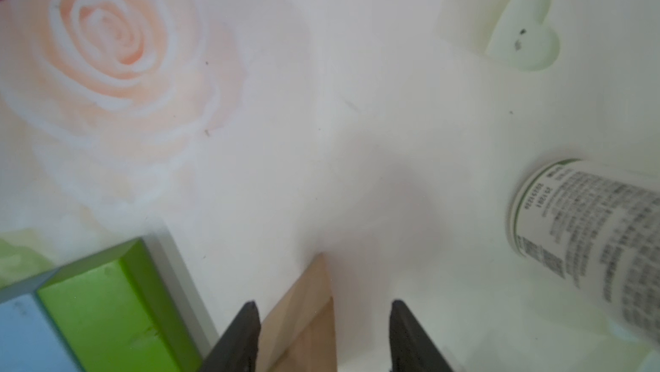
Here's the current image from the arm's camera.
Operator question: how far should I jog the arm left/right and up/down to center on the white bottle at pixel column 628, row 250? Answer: 9 centimeters to the right and 2 centimeters up.
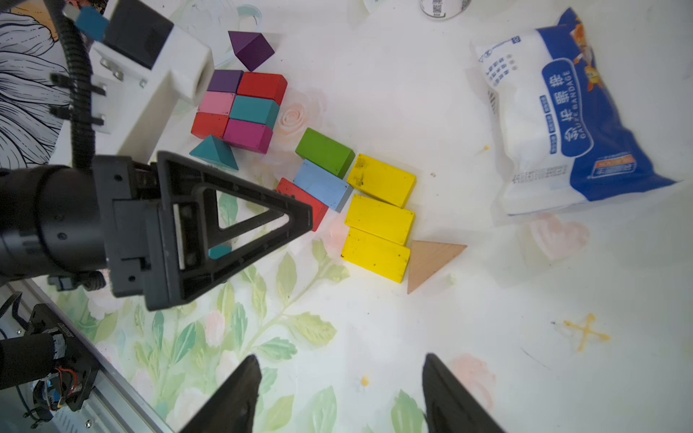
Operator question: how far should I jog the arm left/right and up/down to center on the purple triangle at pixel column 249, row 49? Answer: 12 centimeters to the left and 14 centimeters up.
